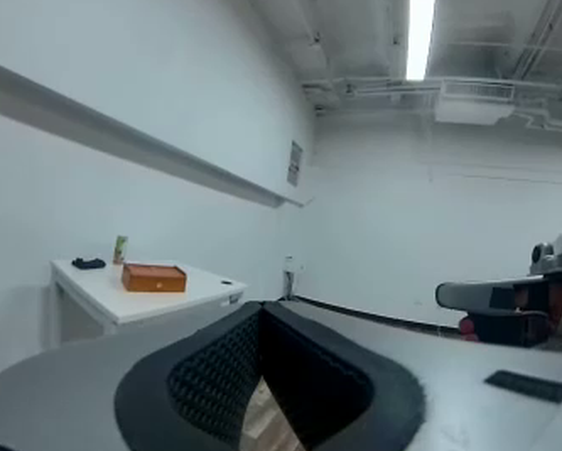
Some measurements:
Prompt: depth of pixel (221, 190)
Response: 2.20 m.

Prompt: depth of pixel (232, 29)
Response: 1.67 m.

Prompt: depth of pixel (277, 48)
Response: 2.40 m.

